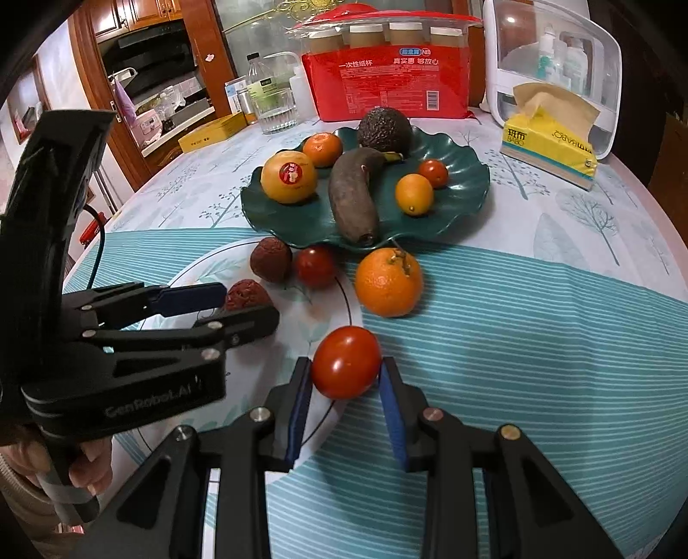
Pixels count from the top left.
Question: does moving the red tomato at pixel (x=347, y=360) to the dark green wavy plate at pixel (x=304, y=224) mean bringing it closer to the camera or farther from the camera?
[a] closer [b] farther
Answer: [b] farther

Question: Where is the red tomato at pixel (x=347, y=360) vertically in the frame compared to the dark green wavy plate at pixel (x=304, y=224), up or down?
[a] up [b] down
Answer: [b] down

Question: width of the red tomato at pixel (x=347, y=360) less than 70 mm?
[a] Yes [b] No
Answer: [a] Yes

